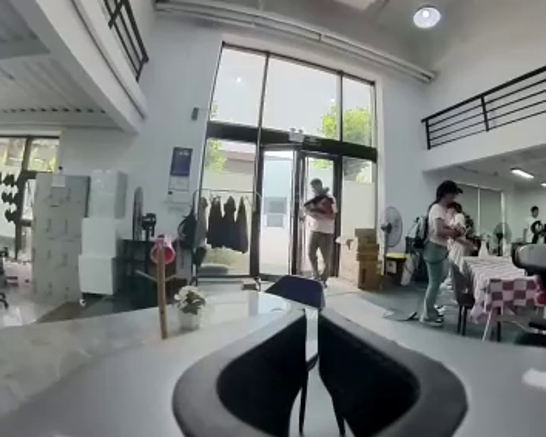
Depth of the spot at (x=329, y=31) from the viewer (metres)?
3.617 metres

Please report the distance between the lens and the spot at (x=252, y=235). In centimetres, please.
410.6 centimetres

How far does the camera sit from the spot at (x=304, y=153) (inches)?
170.3 inches

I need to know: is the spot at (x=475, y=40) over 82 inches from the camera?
yes

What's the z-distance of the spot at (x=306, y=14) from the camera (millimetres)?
3725 millimetres

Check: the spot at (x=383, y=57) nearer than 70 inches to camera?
no

